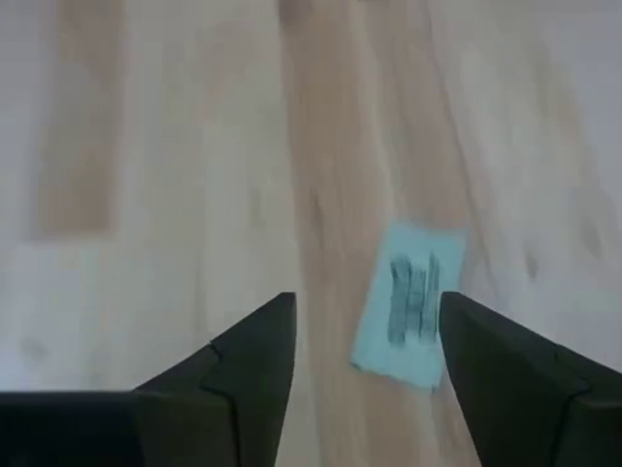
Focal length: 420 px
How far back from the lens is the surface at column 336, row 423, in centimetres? roughly 16.3 cm
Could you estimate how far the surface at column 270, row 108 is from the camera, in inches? roughly 8.6 in
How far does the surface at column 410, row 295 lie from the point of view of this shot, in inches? roughly 6.9 in
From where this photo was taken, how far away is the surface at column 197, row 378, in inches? roughly 2.5 in
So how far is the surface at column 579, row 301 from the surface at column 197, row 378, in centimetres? roughly 16.0 cm
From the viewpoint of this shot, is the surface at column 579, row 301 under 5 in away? nope
